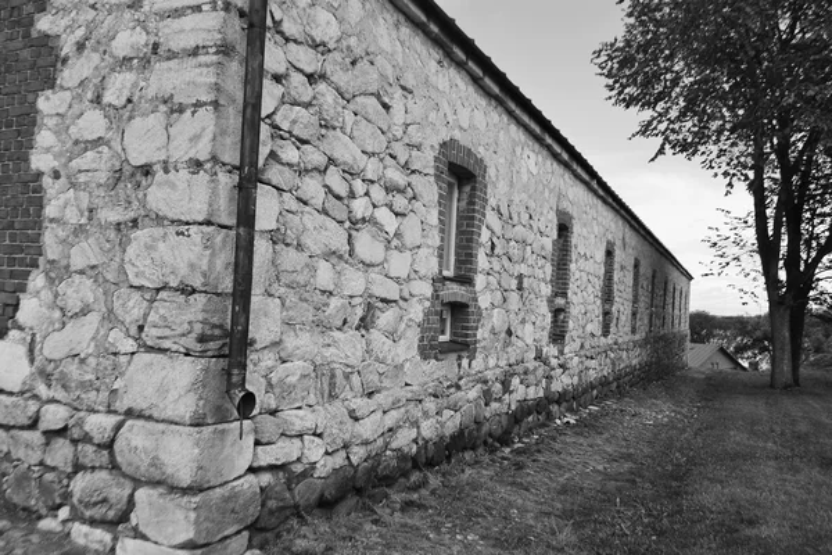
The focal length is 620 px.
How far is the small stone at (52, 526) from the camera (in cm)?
328.5
